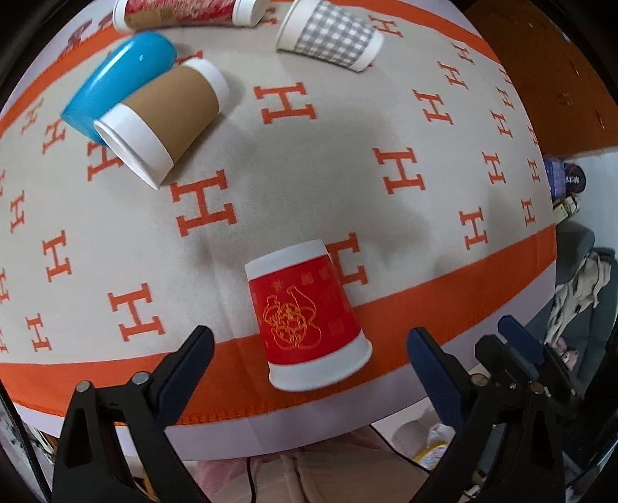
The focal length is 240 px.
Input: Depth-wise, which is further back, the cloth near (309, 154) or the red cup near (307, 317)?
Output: the cloth
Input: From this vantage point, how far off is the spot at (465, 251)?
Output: 214 mm
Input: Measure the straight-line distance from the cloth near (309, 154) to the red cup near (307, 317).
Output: 126 mm
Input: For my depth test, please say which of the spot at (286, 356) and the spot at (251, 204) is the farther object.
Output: the spot at (251, 204)
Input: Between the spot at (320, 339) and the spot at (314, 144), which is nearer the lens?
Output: the spot at (320, 339)
